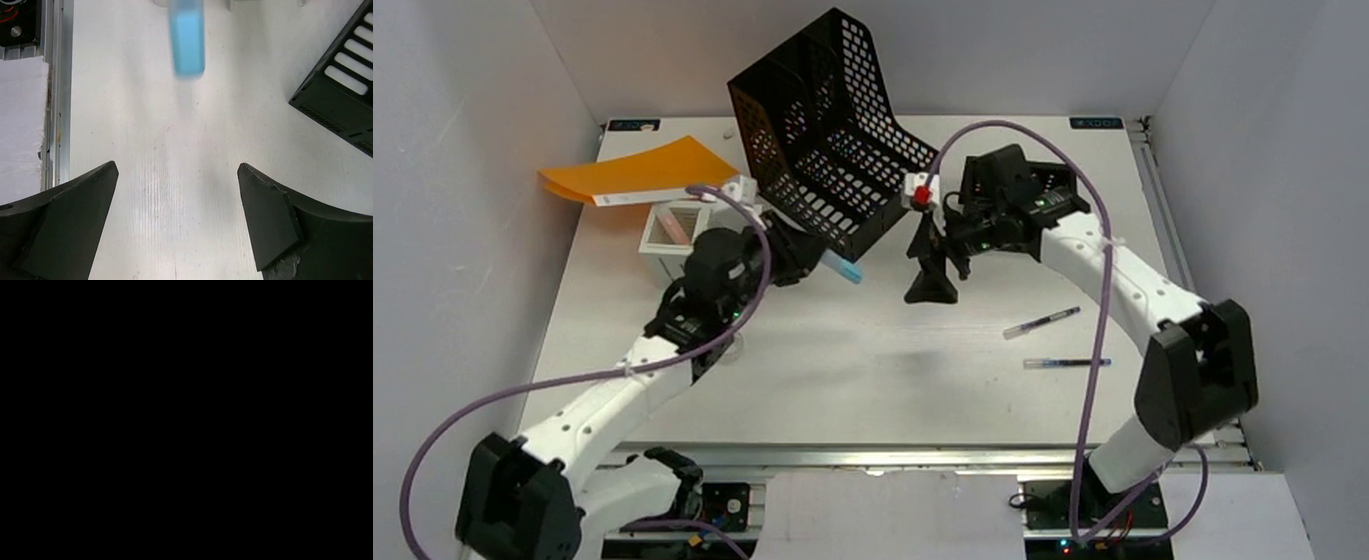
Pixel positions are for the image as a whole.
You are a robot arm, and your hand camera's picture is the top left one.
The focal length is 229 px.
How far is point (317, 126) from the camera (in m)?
0.306
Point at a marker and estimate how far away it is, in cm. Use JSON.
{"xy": [186, 38], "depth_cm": 14.9}
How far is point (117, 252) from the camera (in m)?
0.314
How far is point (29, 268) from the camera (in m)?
0.071
